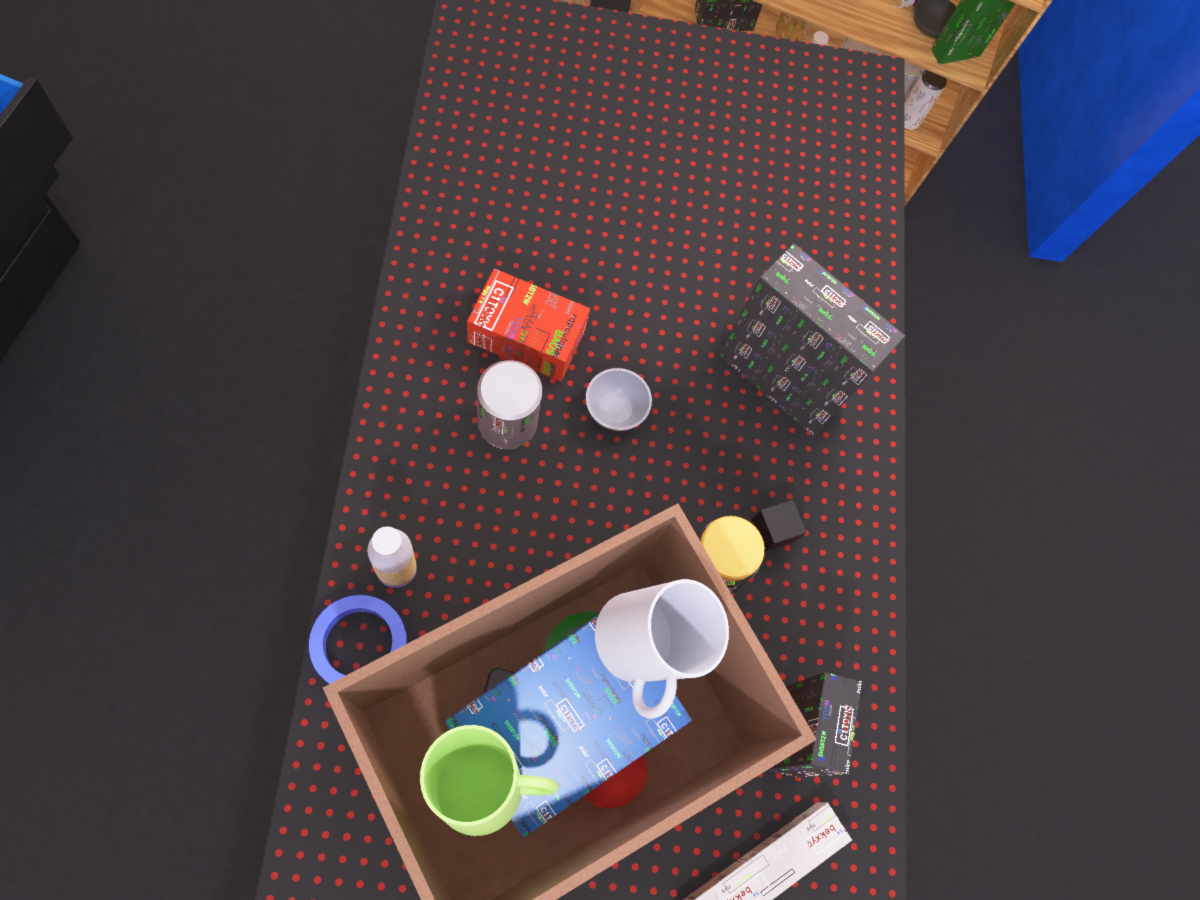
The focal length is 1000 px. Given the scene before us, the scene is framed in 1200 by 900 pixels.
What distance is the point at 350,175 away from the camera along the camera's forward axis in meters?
2.175

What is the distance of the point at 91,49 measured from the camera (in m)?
2.205

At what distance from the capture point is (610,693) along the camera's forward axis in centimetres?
100.8

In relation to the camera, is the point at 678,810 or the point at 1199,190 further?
the point at 1199,190

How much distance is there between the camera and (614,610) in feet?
3.183

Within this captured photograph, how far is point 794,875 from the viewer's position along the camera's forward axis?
107.4 centimetres

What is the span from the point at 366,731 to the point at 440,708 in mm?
118

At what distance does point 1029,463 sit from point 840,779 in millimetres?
1221

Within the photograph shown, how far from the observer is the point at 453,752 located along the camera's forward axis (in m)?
0.973

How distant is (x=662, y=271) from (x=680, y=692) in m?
0.551

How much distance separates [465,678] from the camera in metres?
1.138

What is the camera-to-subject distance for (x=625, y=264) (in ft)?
4.399

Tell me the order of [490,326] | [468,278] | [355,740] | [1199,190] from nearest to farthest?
[355,740] < [490,326] < [468,278] < [1199,190]

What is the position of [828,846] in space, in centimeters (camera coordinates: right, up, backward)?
(24.8, -43.0, -108.8)

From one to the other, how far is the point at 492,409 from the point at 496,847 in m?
0.478

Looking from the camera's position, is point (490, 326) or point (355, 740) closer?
point (355, 740)

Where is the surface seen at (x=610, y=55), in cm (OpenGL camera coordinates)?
(1.5, 57.1, -145.1)
